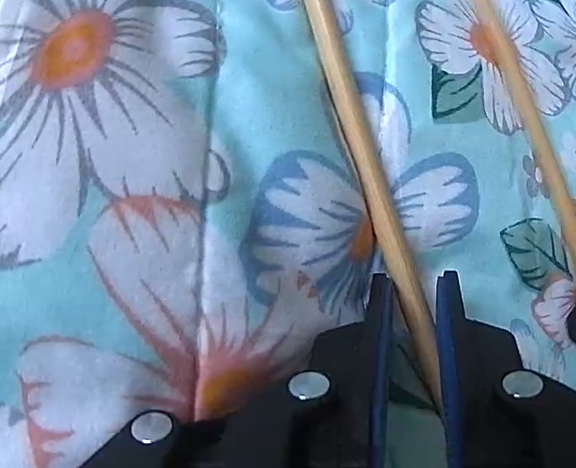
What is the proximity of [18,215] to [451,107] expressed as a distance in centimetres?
11.5

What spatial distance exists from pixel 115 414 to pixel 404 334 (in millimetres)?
69

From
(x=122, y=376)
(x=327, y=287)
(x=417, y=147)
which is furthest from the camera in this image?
(x=417, y=147)

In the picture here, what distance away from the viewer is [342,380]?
86 millimetres

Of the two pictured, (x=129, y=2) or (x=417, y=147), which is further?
(x=417, y=147)

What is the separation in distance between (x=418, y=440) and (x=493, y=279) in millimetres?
51

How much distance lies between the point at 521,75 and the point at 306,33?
0.278ft

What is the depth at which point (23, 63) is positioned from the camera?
0.263 ft

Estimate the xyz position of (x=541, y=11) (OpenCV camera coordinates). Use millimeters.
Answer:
(98, -88, 168)

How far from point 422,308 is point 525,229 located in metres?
0.051

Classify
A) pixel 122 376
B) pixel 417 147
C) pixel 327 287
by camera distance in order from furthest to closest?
1. pixel 417 147
2. pixel 327 287
3. pixel 122 376

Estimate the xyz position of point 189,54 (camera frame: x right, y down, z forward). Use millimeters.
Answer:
(-22, -36, 100)

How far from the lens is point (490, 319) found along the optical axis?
0.429 feet

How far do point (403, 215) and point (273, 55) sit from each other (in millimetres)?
49

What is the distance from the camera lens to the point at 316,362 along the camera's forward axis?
91mm

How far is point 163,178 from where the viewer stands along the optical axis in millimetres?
90

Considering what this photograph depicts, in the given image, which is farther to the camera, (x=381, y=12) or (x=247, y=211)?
(x=381, y=12)

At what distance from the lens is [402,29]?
13.4cm

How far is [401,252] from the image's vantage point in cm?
11.7

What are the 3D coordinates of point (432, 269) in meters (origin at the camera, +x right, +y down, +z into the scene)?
(0.036, 0.009, 0.123)

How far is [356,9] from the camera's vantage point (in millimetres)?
128

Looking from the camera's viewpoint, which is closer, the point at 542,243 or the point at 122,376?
the point at 122,376

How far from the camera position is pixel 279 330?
0.098 metres
